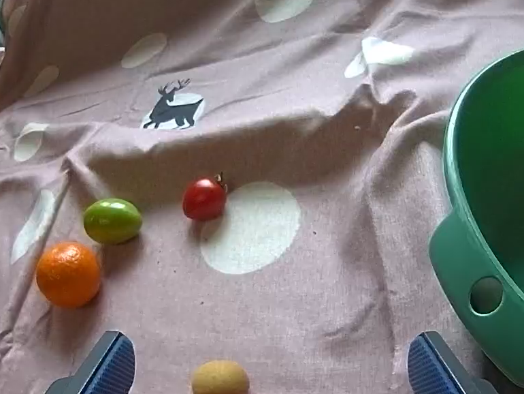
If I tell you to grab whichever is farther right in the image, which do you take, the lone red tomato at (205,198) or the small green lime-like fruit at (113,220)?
The lone red tomato.
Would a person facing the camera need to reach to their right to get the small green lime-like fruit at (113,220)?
Yes.
